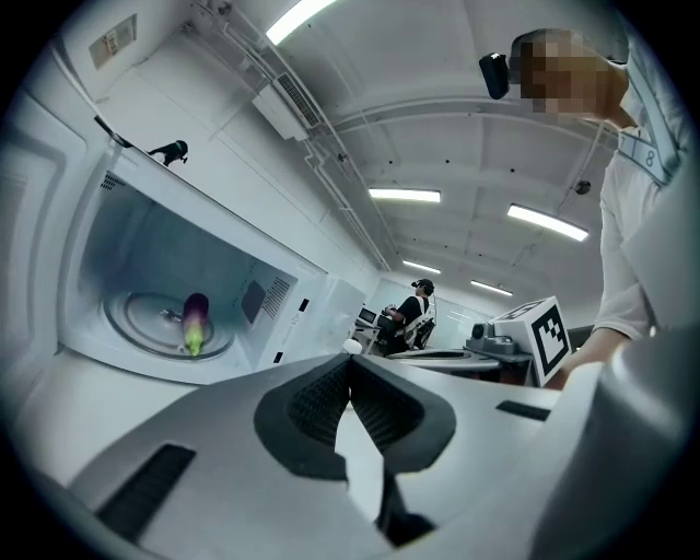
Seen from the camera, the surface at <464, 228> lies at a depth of 326.4 centimetres.
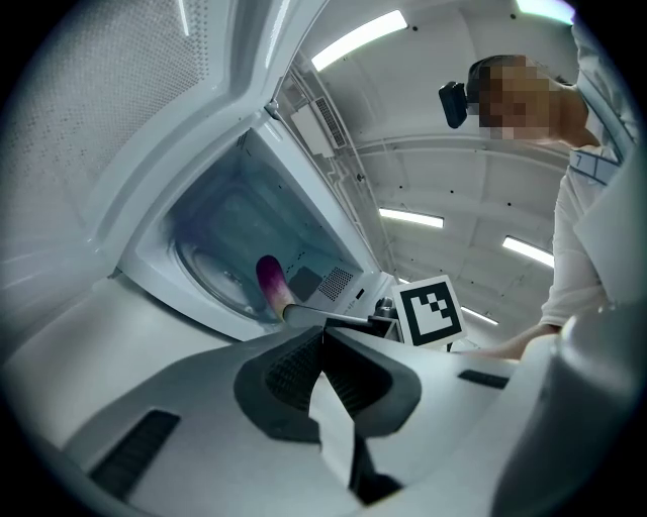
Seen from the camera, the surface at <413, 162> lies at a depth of 218.6 centimetres.
